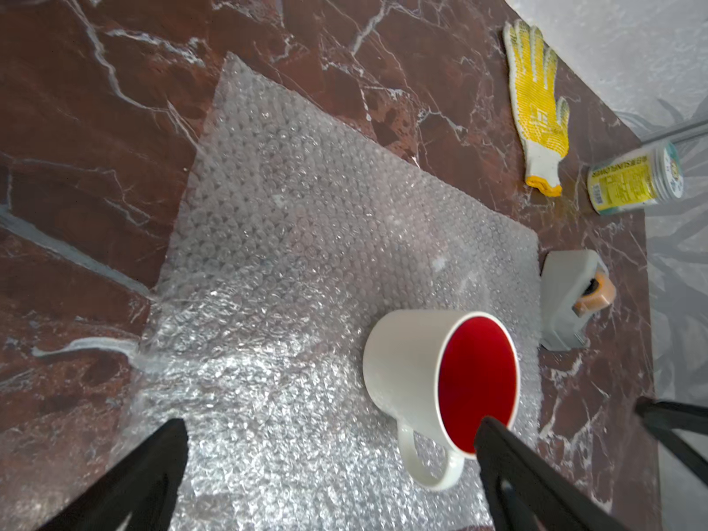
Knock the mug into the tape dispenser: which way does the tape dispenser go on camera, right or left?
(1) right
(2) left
(1) right
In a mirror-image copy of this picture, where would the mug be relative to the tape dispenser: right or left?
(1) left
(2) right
(2) right
